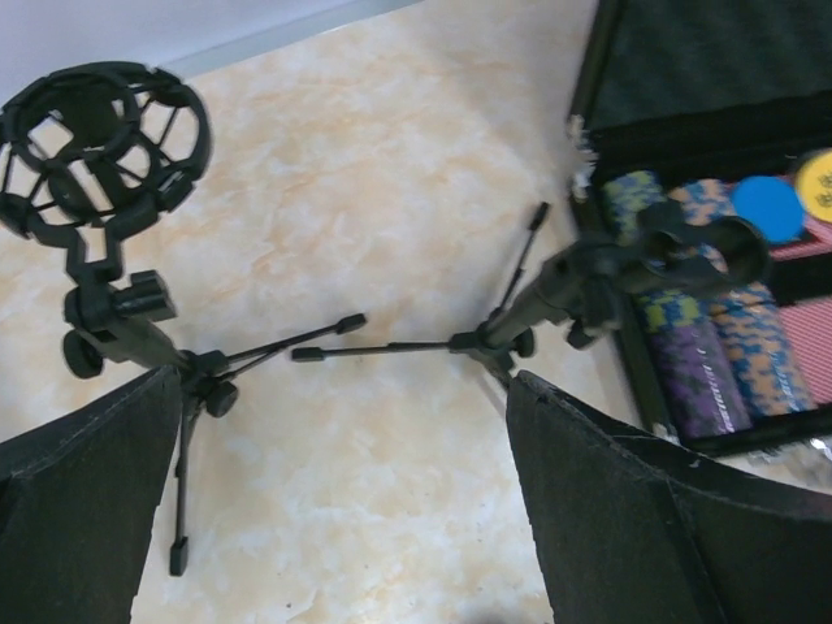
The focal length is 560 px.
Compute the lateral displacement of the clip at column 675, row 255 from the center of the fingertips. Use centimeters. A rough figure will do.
12 centimetres to the right
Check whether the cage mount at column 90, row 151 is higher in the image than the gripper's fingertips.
yes
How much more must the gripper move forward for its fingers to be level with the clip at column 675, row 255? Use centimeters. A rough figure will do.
7 centimetres
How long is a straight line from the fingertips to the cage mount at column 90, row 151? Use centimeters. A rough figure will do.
14 centimetres
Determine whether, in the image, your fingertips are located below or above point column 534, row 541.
above
